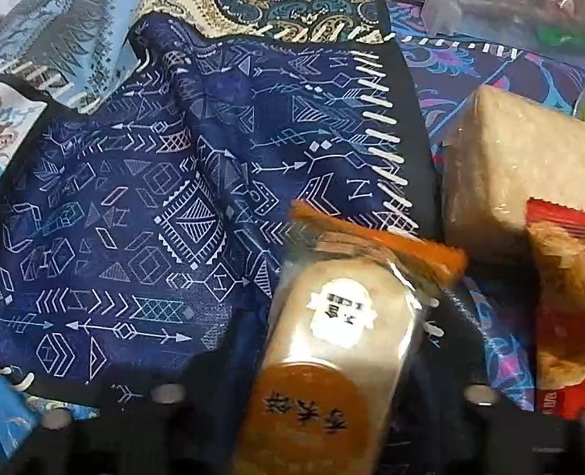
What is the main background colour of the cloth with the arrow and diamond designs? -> Dark blue
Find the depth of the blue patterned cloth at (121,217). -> 0.139 m.
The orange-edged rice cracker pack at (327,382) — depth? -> 0.089 m.
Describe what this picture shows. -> Several packaged food items lie on patterned fabric, with one clear-wrapped snack in front between blurry dark gripper parts.
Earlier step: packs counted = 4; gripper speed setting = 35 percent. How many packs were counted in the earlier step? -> 4 packs
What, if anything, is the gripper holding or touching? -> The packaged snack at the bottom of the picture sits between the blurry dark gripper fingers, but it isn't clear whether they are touching it.
